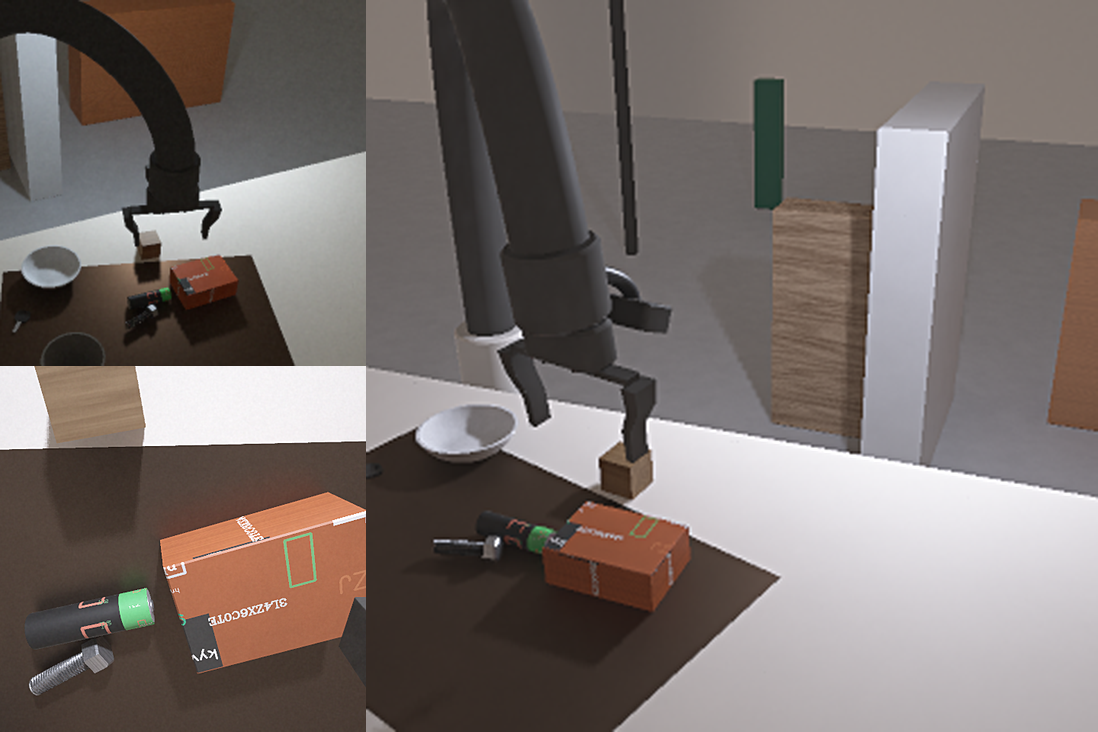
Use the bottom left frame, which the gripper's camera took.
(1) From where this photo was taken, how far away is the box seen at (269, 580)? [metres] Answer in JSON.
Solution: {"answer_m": 0.16}
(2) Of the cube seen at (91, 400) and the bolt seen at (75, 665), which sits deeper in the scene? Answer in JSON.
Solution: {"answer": "bolt"}
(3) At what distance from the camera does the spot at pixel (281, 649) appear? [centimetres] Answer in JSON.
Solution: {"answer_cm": 17}
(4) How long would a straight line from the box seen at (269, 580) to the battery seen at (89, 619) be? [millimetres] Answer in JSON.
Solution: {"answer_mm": 96}
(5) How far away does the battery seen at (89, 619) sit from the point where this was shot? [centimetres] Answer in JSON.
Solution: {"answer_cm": 17}
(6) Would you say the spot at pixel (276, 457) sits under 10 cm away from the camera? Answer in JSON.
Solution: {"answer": false}
